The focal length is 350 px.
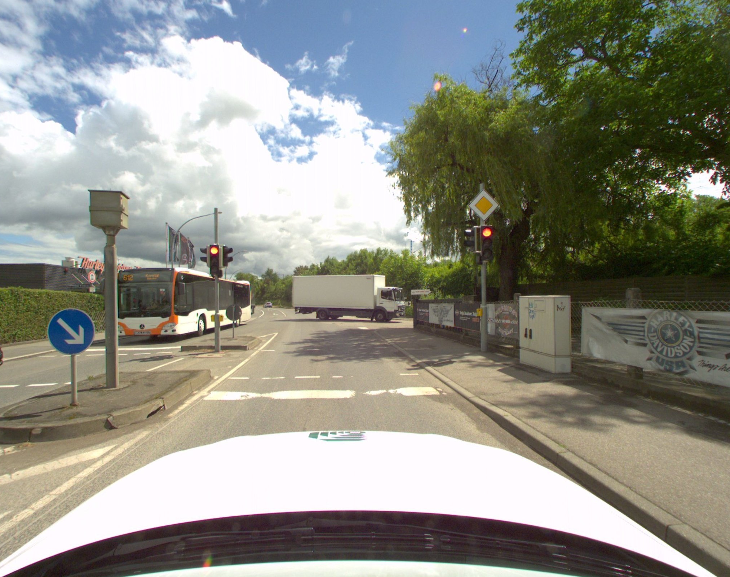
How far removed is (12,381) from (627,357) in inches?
436

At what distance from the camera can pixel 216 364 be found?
8079mm

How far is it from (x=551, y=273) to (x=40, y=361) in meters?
23.4

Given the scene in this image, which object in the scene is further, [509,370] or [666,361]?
[509,370]

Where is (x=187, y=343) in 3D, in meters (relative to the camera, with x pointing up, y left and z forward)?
(-2.04, 6.68, 12.44)

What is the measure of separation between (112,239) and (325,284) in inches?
892

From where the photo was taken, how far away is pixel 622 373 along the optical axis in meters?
5.54

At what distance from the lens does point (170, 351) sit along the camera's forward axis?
10290mm

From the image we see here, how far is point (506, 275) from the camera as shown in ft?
67.6

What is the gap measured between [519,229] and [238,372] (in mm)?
17401

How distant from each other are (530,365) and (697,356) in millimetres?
2789

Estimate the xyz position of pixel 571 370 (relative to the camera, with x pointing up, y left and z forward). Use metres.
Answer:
(-1.43, -3.56, 6.44)

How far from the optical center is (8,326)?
36.9 feet

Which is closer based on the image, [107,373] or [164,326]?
[107,373]

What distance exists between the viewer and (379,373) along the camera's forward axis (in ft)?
23.4

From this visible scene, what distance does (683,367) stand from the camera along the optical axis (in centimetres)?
461

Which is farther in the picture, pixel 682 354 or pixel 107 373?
pixel 107 373

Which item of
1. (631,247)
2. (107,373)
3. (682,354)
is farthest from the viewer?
(631,247)

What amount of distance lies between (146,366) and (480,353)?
8.11 meters

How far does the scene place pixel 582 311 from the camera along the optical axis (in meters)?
6.31

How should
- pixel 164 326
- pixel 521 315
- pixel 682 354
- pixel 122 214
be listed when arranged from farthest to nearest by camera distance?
pixel 164 326 > pixel 521 315 > pixel 122 214 > pixel 682 354

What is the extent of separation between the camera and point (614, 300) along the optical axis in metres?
15.7

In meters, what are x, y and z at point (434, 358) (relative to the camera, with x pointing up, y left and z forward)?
(-1.65, -1.61, 8.47)
